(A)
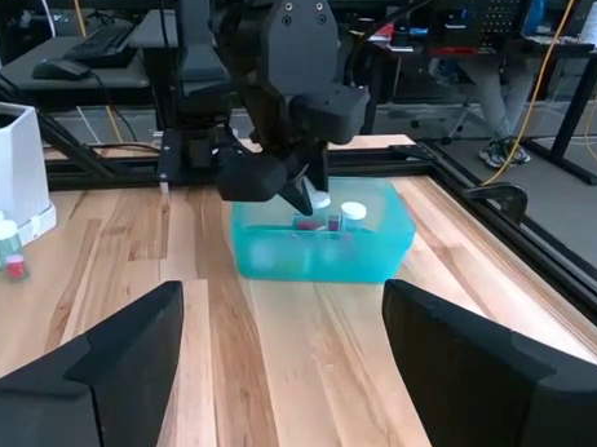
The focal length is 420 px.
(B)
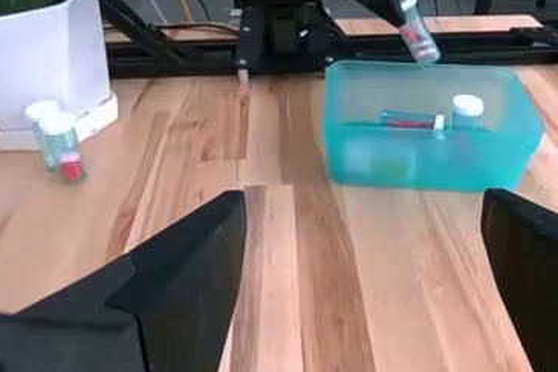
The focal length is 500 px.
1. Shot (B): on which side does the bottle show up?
right
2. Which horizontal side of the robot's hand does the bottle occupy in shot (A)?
left
